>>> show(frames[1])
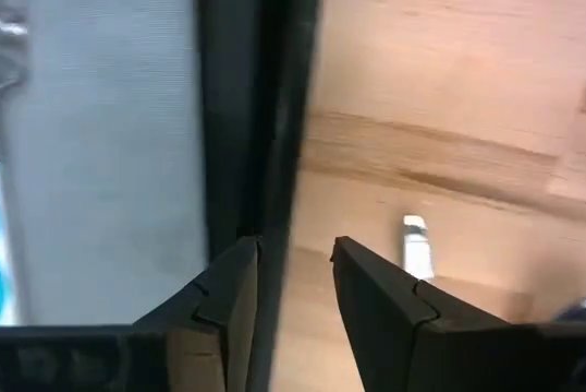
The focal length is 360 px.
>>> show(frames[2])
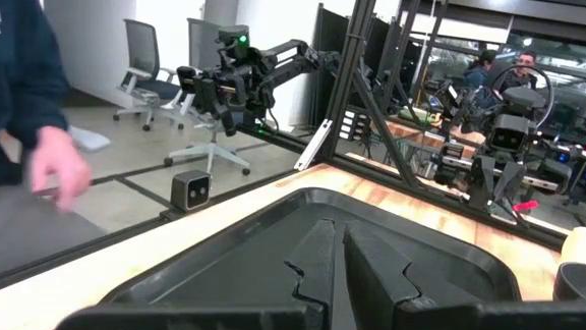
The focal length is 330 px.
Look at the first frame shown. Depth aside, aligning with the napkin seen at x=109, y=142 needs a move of 0.07 m left and 0.03 m up.
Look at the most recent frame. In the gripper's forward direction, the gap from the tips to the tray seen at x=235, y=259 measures 0.25 m.
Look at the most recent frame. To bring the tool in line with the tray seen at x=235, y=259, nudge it left.
